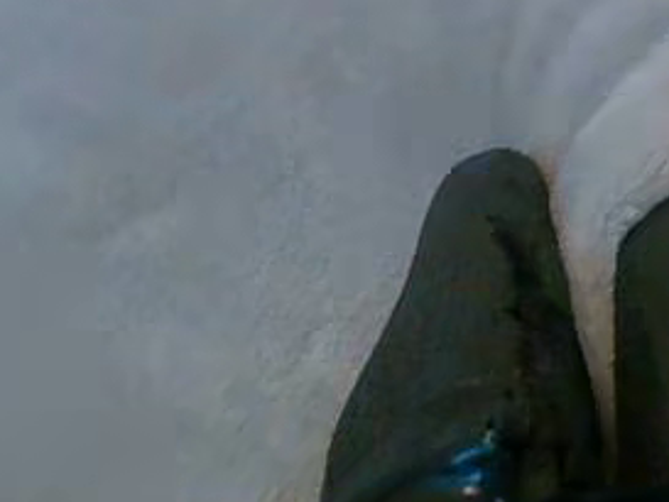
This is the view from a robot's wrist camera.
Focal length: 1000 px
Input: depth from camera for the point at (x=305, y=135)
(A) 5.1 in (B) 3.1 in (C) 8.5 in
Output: (A) 5.1 in
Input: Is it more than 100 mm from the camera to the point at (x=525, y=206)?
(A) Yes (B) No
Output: (B) No
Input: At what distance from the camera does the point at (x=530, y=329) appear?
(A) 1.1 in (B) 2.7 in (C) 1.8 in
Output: (B) 2.7 in
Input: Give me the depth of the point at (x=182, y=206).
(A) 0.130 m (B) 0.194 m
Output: (A) 0.130 m
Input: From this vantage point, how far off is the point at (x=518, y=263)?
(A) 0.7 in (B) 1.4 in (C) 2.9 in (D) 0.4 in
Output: (C) 2.9 in
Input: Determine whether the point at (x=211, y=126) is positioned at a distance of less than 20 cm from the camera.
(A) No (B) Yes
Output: (B) Yes
